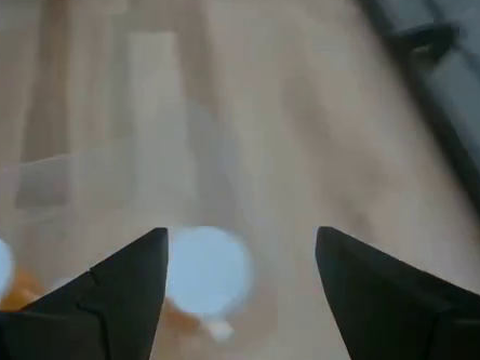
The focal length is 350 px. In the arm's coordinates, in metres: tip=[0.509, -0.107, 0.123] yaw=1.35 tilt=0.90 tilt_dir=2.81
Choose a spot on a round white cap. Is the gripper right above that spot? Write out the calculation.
Round white cap: pixel (210, 264)
Spot straight below the gripper: (213, 289)
Error right in the image: about -0.002 m
Error up in the image: about 0.013 m
Image right, in the arm's axes = (cos(yaw), sin(yaw)) = (cos(1.35), sin(1.35)) = (0.219, 0.976)
Image up, in the arm's axes = (-sin(yaw), cos(yaw)) = (-0.976, 0.219)
Move = error right * image right + error up * image up = -0.002 * (0.219, 0.976) + 0.013 * (-0.976, 0.219) = (-0.013, 0.001) m
New position = tip + move = (0.509, -0.107) + (-0.013, 0.001) = (0.496, -0.106) m
Length of the move = sqrt((-0.013)^2 + 0.001^2) = 0.013 m
Lined up (within 0.02 m)? 0.013 < 0.02, so yes
